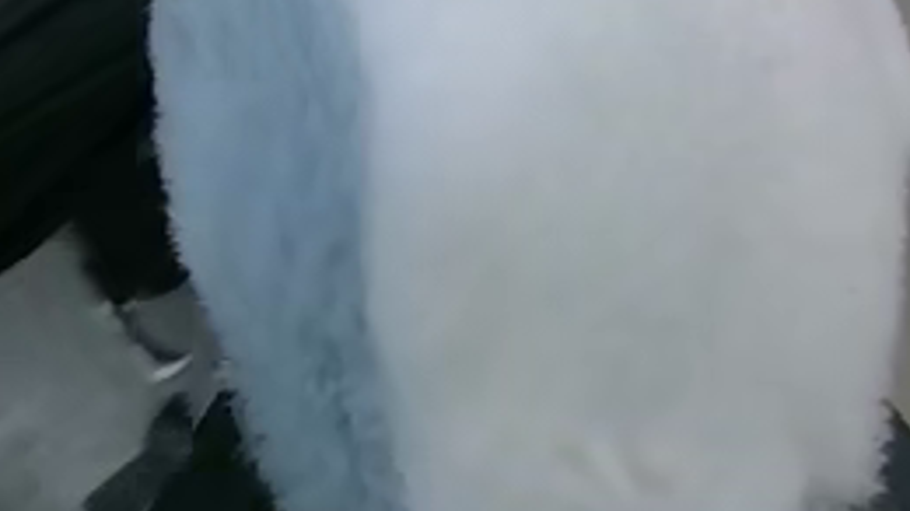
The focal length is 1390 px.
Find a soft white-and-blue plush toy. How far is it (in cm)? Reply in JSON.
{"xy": [537, 68], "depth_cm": 5.9}
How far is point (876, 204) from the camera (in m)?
0.064
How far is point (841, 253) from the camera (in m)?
0.062
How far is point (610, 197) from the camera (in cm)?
5.9
